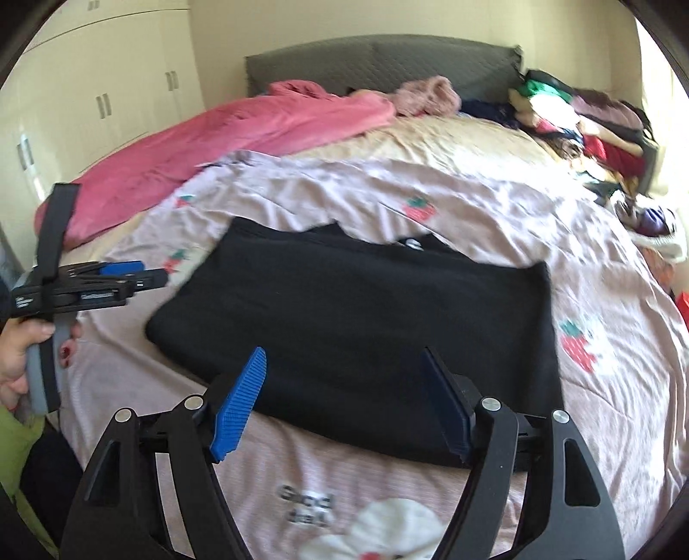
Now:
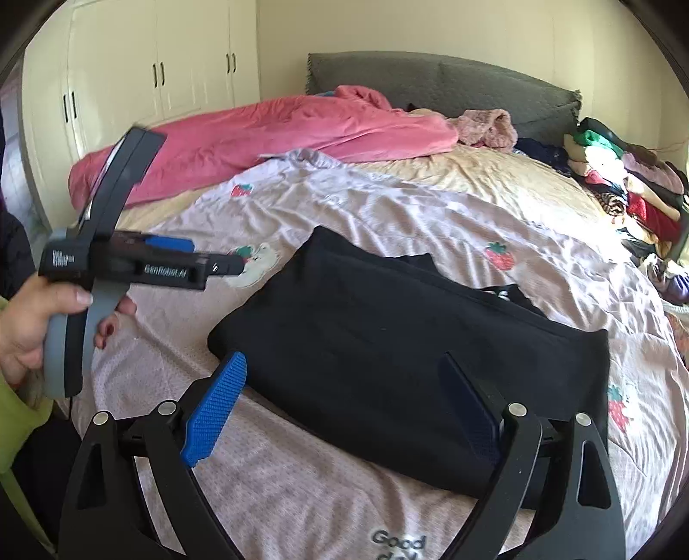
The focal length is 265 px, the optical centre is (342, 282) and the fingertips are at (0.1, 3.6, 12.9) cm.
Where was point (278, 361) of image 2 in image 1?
[197, 338]
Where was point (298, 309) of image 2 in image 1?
[212, 291]
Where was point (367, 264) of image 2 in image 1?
[274, 241]
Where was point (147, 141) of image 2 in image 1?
[67, 193]
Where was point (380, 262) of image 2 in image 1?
[287, 237]
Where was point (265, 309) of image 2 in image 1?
[188, 299]
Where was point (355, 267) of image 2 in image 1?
[263, 247]
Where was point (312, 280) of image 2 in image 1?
[226, 266]
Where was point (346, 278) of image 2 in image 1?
[251, 257]
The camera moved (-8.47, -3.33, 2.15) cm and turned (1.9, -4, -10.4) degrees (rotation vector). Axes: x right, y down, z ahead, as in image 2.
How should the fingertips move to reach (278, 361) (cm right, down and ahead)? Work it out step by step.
In image 1: (197, 338)
Lens distortion: too large to triangulate
Depth ≈ 22.9 cm
Right of the camera ≈ -5.8 cm
Down from the camera ≈ 7.1 cm
From the fingertips = (right, down, depth) - fingertips = (-5.8, 7.1, 22.9) - (0.1, 3.6, 12.9) = (-5.9, 3.5, 10.0) cm
Between the fingers? no
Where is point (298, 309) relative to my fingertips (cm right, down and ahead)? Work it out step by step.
In image 1: (212, 291)
Lens distortion: too large to triangulate
Depth ≈ 26.7 cm
Right of the camera = (x - centre x) * depth / focal length = (298 - 342) * 26.7 / 265 = -4.4 cm
Down from the camera = (y - centre y) * depth / focal length = (309 - 282) * 26.7 / 265 = 2.7 cm
From the fingertips = (right, down, depth) - fingertips = (-4.4, 2.7, 26.7) - (0.1, 3.6, 12.9) = (-4.5, -0.9, 13.8) cm
Between the fingers? no
